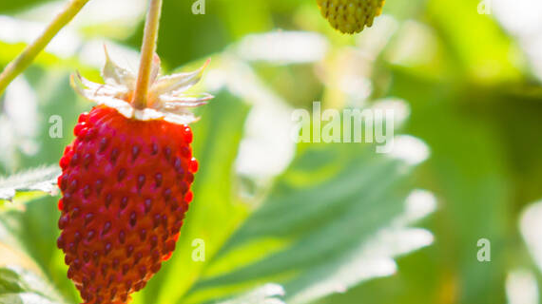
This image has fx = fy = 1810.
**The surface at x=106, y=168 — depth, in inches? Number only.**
5.5

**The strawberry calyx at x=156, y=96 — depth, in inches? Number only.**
5.6

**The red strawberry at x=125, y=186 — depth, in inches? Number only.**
5.5

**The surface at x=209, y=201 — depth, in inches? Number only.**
7.1

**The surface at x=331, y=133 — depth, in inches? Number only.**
7.3

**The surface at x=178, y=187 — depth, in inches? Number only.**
5.6

